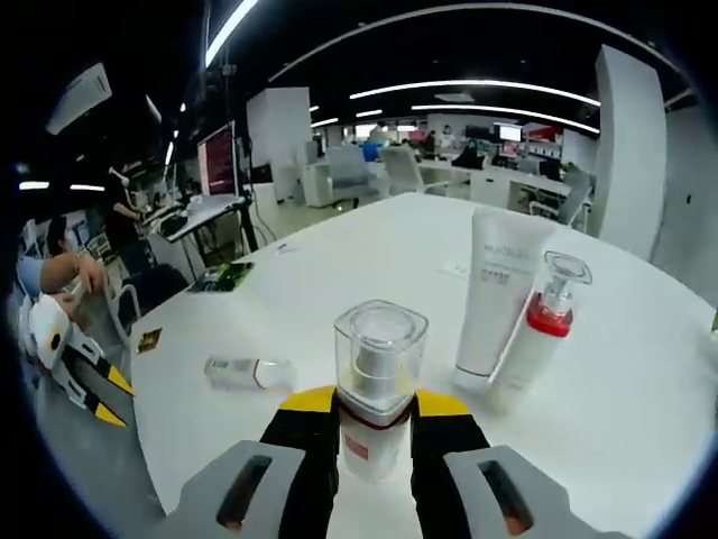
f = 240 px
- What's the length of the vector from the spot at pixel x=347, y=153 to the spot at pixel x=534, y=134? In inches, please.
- Estimated: 171.2 in.
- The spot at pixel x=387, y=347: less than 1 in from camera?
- no
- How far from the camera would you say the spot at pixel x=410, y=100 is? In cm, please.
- Maybe 434.0 cm.
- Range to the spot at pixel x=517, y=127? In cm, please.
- Maybe 331.5 cm.
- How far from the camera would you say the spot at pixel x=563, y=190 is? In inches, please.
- The spot at pixel x=563, y=190 sits about 65.4 in away.
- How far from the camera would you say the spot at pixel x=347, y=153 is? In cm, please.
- Estimated at 250.4 cm.
